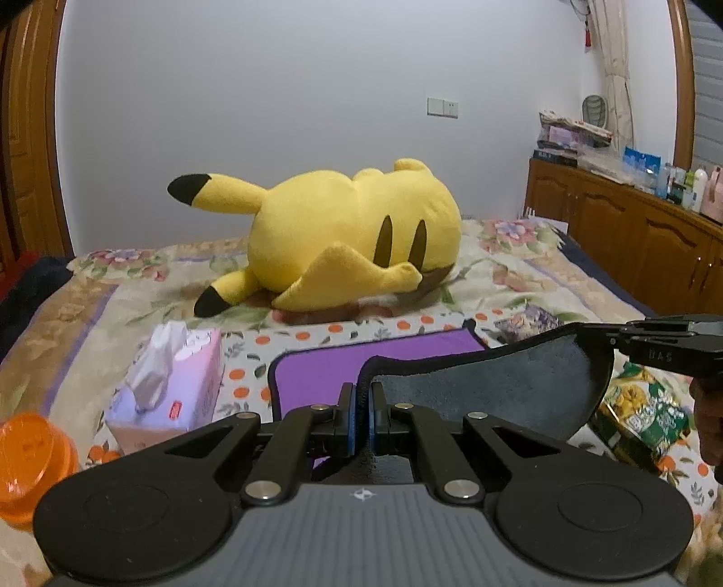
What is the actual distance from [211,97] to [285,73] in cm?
35.1

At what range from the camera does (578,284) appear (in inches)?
27.99

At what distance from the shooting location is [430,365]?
7.30 inches

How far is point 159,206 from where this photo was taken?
134.9 cm

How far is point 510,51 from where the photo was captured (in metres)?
1.292

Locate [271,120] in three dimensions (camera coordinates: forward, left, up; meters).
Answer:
(1.300, 0.422, 0.869)

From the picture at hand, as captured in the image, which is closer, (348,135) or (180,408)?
(180,408)

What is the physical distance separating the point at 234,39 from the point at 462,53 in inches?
43.78

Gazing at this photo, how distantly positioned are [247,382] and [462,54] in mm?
1785

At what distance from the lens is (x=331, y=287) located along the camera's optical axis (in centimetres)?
48.8

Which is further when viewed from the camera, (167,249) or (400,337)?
(167,249)

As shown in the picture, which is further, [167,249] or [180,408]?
[167,249]

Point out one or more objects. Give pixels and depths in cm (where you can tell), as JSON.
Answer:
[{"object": "orange-lidded cup", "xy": [32, 456]}, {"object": "yellow plush toy", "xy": [357, 244]}, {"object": "wooden cabinet", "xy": [633, 239], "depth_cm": 106.9}, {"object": "pink tissue box", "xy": [171, 390], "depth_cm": 27.3}, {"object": "towel", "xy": [493, 389]}, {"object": "bed", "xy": [490, 290], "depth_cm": 65.6}]

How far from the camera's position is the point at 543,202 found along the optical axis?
1.627m

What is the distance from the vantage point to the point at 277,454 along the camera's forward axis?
0.238 feet

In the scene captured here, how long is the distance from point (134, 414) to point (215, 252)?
598mm

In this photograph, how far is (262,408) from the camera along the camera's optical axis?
0.342m

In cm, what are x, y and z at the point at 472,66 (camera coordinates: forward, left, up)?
(132.4, -55.6, 127.5)
